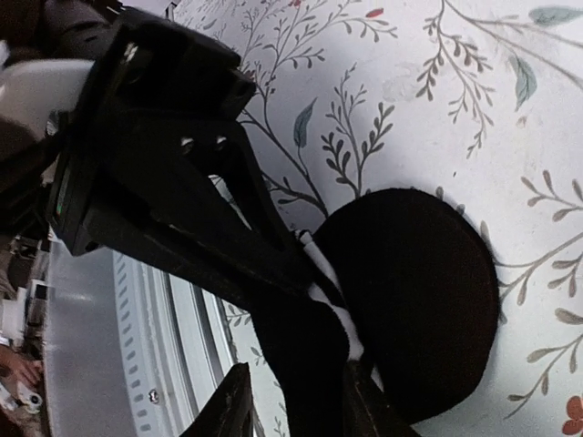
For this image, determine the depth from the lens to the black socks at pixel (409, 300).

3.8 in

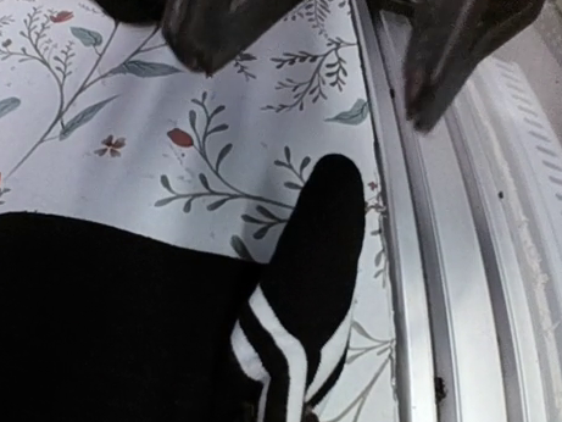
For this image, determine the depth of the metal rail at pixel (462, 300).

5.4 in

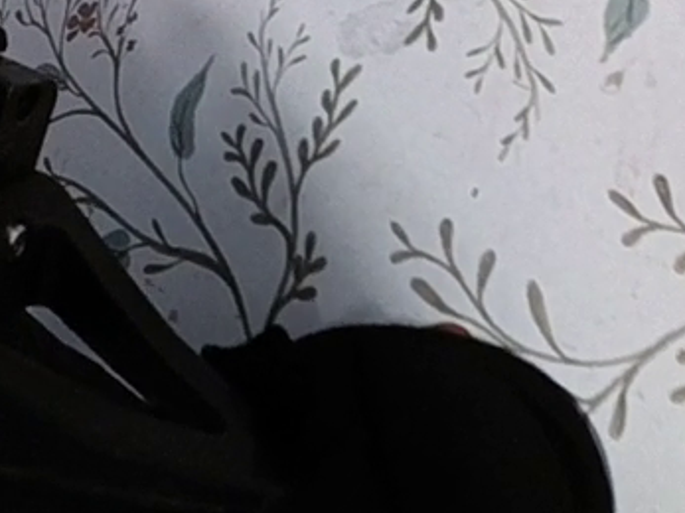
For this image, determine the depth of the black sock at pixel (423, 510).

4.0 in

